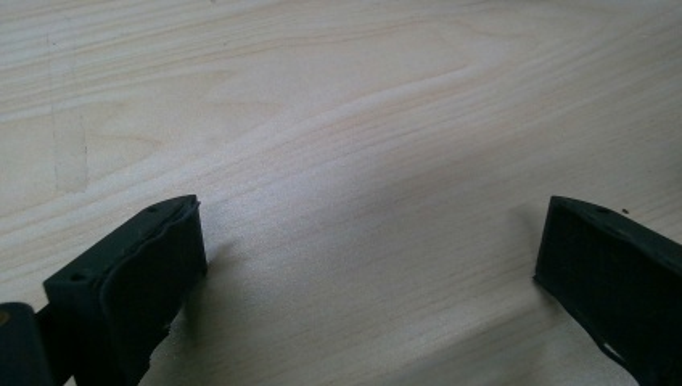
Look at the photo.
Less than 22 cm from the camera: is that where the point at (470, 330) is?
Yes
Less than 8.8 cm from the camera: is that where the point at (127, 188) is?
No
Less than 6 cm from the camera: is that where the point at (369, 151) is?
No
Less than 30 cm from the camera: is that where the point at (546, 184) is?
Yes
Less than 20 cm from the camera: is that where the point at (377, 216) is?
Yes
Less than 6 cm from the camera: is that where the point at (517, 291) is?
No
